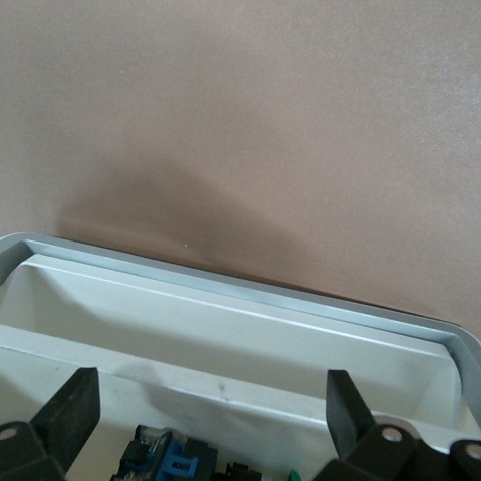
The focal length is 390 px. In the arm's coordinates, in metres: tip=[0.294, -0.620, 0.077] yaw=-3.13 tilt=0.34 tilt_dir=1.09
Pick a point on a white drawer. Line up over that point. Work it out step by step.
White drawer: pixel (214, 331)
Where the gripper would land: (213, 391)
Error right in the picture ≈ -0.012 m
Error up in the picture ≈ -0.011 m, ignoring height (the point only appears above the landing spot because of the viewpoint)
Picture right, in the arm's axes = (cos(yaw), sin(yaw)) = (cos(-3.13), sin(-3.13)) = (-1.000, -0.012)
Picture up, in the arm's axes = (-sin(yaw), cos(yaw)) = (0.012, -1.000)
Move = error right × picture right + error up × picture up = -0.012 × (-1.000, -0.012) + (-0.011) × (0.012, -1.000) = (0.012, 0.011) m
Goal = tip + move = (0.294, -0.620) + (0.012, 0.011) = (0.306, -0.609) m
Length of the move = √(0.012² + 0.011²) = 0.016 m
Lined up already (within 0.02 m)? 0.016 < 0.02, so yes
